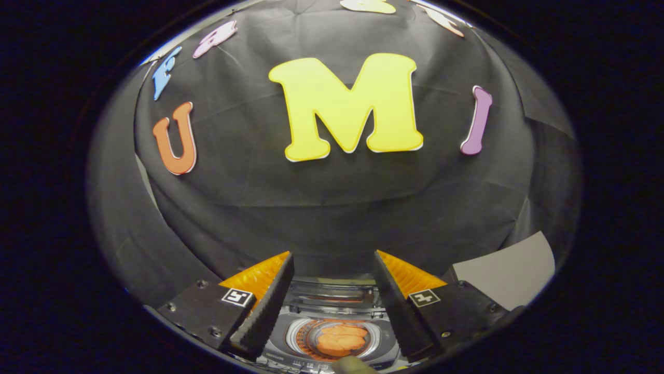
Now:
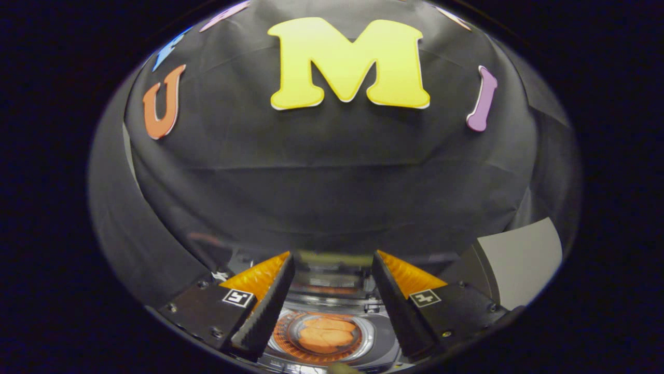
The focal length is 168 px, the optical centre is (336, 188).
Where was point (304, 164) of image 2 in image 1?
[318, 202]
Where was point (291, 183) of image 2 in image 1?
[308, 217]
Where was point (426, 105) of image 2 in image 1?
[420, 145]
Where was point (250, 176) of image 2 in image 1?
[272, 212]
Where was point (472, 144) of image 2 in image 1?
[469, 166]
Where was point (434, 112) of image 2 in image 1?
[429, 146]
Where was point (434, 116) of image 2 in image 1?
[429, 150]
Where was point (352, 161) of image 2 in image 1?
[358, 198]
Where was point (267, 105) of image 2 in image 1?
[282, 156]
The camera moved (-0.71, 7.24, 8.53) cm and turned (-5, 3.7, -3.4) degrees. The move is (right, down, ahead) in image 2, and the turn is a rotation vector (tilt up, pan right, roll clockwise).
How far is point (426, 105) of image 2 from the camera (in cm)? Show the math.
Match in image 1: (420, 145)
Lens distortion: too large to triangulate
Estimated depth ≈ 31.6 cm
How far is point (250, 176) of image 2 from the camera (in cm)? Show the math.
Match in image 1: (272, 212)
Lens distortion: too large to triangulate
Estimated depth ≈ 44.7 cm
